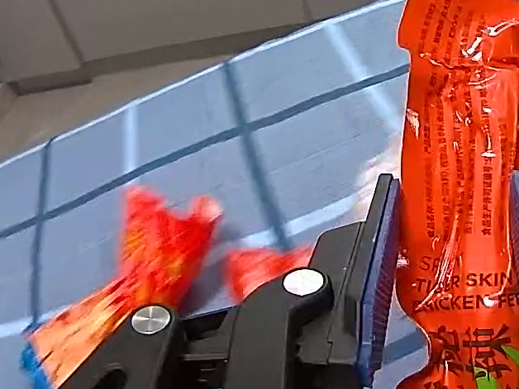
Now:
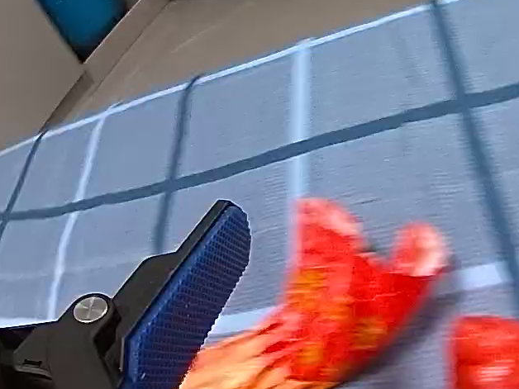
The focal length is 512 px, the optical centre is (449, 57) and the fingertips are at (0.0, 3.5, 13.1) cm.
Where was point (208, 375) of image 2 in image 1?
[77, 325]
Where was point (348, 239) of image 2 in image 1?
[154, 203]
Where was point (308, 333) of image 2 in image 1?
[137, 277]
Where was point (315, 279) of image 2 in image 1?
[137, 236]
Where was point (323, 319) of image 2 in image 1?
[145, 263]
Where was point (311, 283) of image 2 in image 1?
[135, 240]
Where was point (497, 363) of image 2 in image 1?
[254, 272]
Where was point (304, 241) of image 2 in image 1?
[128, 212]
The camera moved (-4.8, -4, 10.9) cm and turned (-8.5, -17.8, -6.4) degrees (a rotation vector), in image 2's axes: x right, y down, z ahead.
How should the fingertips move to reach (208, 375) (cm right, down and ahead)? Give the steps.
In image 1: (77, 325)
Lens distortion: significant, but it mostly cancels in the depth
With the camera's turn undone = (77, 325) rotated by (8.5, 17.8, 6.4) degrees = (276, 177)
Disparity in y = 177 − 375 = -198 px
Pixels from centre = 177 − 57 = 120 px
Depth = (focal length × move down − pixels from centre × move ahead) / disparity = (512 × (-4) − 120 × 10.9) / (-198) = (-2048 − 1308) / (-198) = -3356 / (-198) = 16.9 cm
Right of the camera ≈ -10.3 cm
Down from the camera ≈ 13.6 cm
Offset = (right, down, depth) − fingertips = (-10.3, 13.6, 16.9) − (0.0, 3.5, 13.1) = (-10.3, 10.1, 3.8) cm
Is that point where the fingertips would close? no
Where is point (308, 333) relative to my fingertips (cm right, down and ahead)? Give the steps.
In image 1: (137, 277)
Lens distortion: significant, but it mostly cancels in the depth
With the camera's turn undone = (137, 277) rotated by (8.5, 17.8, 6.4) degrees = (319, 149)
Disparity in y = 149 − 333 = -184 px
Pixels from centre = 149 − 57 = 92 px
Depth = (focal length × move down − pixels from centre × move ahead) / disparity = (512 × (-4) − 92 × 10.9) / (-184) = (-2048 − 1002.8) / (-184) = -3050.8 / (-184) = 16.6 cm
Right of the camera ≈ -5.3 cm
Down from the camera ≈ 10.4 cm
Offset = (right, down, depth) − fingertips = (-5.3, 10.4, 16.6) − (0.0, 3.5, 13.1) = (-5.3, 6.9, 3.5) cm
Is that point where the fingertips would close? no
